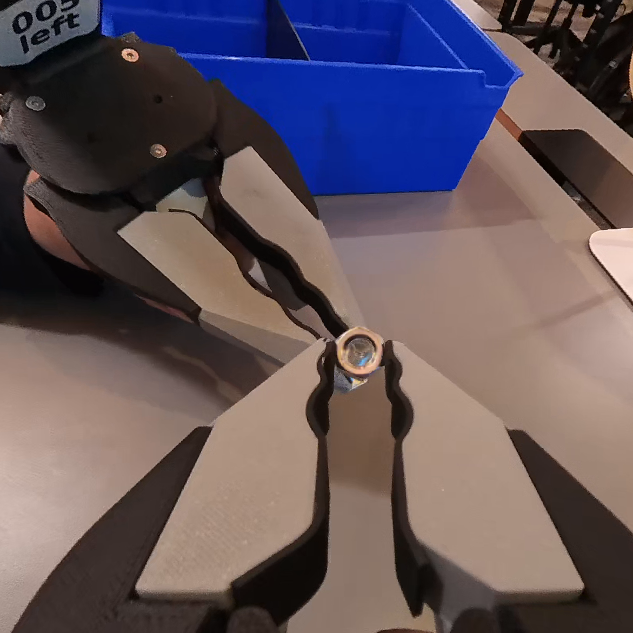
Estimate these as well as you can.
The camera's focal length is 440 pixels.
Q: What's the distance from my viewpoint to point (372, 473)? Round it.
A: The depth is 23 cm.
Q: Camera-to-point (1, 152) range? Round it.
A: Around 26 cm.
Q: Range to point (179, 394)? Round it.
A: Its depth is about 25 cm.
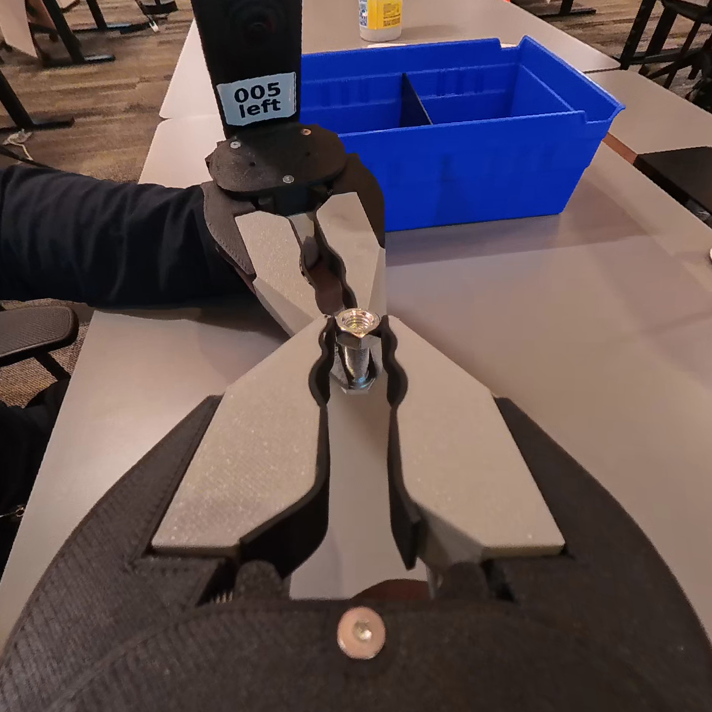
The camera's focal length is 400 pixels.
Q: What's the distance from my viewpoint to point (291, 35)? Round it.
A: The depth is 18 cm.
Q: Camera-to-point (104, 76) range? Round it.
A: Around 307 cm.
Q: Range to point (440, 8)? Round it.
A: Its depth is about 94 cm.
